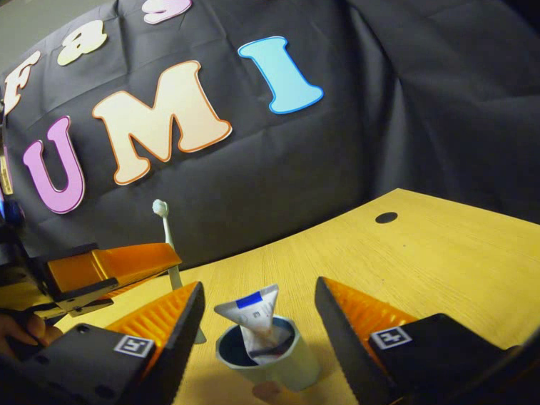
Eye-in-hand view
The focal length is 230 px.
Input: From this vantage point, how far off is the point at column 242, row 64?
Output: 60.5 cm
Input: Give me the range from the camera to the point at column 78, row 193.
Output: 51.7 cm
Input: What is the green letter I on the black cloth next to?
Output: The letter I is blue, not green, and it is next to the letter M.
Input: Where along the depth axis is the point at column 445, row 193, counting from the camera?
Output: 64.9 cm
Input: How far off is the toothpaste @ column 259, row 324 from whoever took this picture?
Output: 13.4 cm
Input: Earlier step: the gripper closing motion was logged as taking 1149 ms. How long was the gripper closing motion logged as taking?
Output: 1149 ms
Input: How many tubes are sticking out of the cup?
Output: Just one
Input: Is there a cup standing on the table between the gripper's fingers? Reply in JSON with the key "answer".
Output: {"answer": "yes"}
